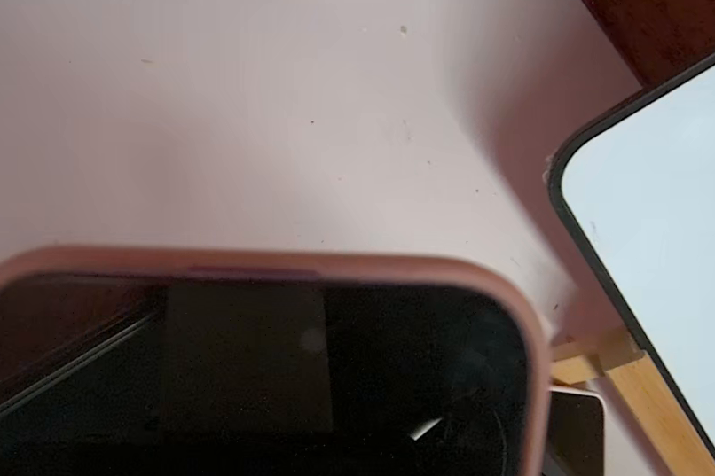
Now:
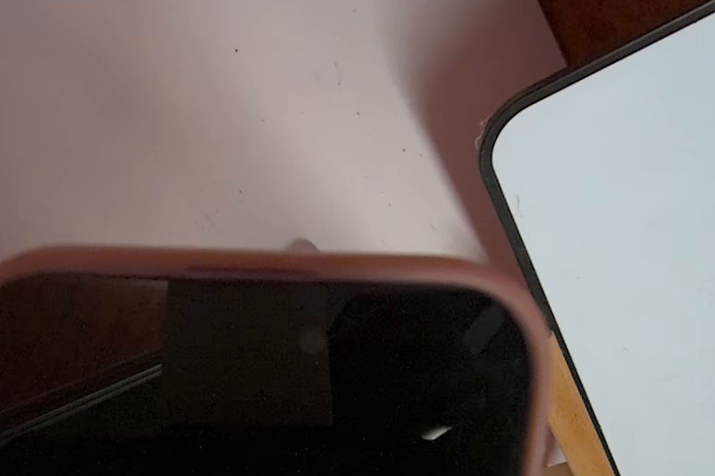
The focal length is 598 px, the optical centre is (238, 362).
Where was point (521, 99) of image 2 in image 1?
[592, 127]
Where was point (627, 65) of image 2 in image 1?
[687, 90]
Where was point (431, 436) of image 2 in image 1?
moved
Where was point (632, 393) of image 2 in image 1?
out of view
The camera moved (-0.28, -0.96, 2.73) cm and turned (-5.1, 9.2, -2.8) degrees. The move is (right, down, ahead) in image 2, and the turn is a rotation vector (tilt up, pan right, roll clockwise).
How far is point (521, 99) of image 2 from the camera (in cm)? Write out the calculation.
Same point in image 1: (592, 127)
Lens distortion: small, but non-square pixels can throw off triangulation
Depth ≈ 23.9 cm
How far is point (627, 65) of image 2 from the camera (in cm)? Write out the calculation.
Same point in image 1: (687, 90)
Lens distortion: small, but non-square pixels can throw off triangulation
Depth ≈ 22.4 cm
